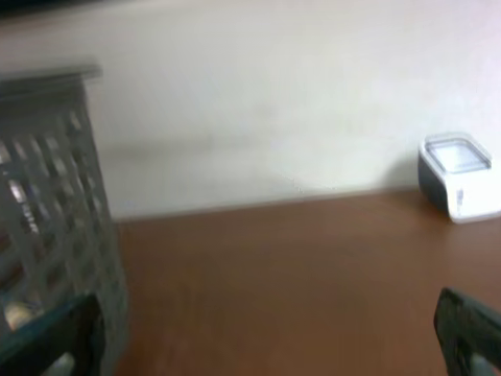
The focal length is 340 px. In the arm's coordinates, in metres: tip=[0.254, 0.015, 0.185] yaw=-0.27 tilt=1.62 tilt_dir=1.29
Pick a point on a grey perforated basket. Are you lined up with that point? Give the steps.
Grey perforated basket: pixel (27, 254)
Spot straight below the gripper: below the image
Offset right in the image ~ -0.167 m
Offset up in the image ~ 0.111 m
Image right, in the arm's axes = (cos(yaw), sin(yaw)) = (cos(-0.27), sin(-0.27)) = (0.964, -0.267)
Image up, in the arm's axes = (-sin(yaw), cos(yaw)) = (0.267, 0.964)
Move = offset right * image right + offset up * image up = -0.167 * (0.964, -0.267) + 0.111 * (0.267, 0.964) = (-0.131, 0.152) m
Target = tip + move = (0.254, 0.015) + (-0.131, 0.152) = (0.123, 0.167) m
Distance to move = sqrt((-0.131)**2 + 0.152**2) = 0.201 m
Lined up (within 0.02 m)? 0.201 >= 0.02, so no
